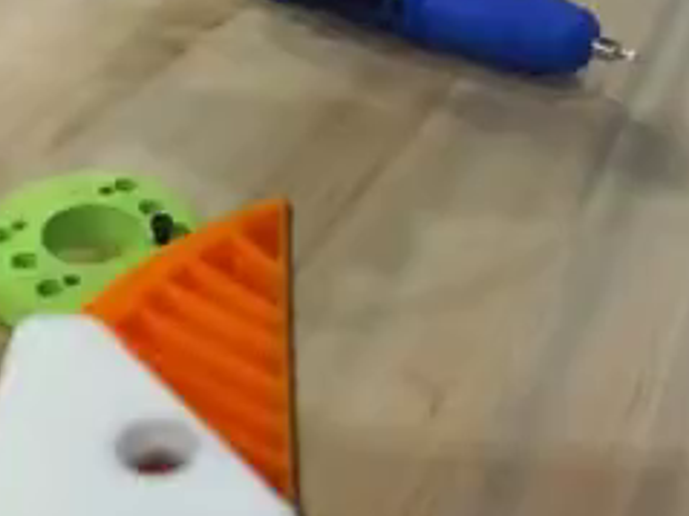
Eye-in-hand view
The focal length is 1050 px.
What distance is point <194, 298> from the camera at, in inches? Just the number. 6
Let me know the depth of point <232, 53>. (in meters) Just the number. 0.57
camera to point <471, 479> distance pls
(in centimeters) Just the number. 36
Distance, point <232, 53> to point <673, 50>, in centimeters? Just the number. 26
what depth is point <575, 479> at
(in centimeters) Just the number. 37
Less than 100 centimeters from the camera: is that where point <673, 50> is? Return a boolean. true
